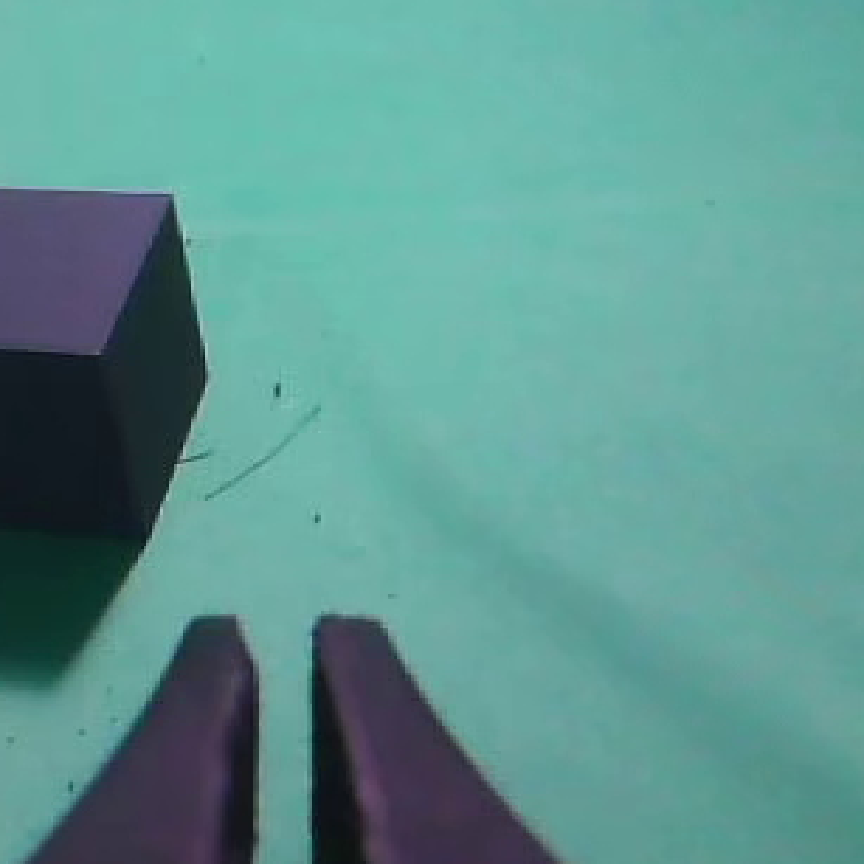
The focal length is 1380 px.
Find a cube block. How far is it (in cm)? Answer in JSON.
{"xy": [29, 353], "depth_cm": 27.7}
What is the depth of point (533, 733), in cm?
26.1
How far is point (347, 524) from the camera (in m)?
0.306
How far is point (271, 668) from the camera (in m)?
0.279
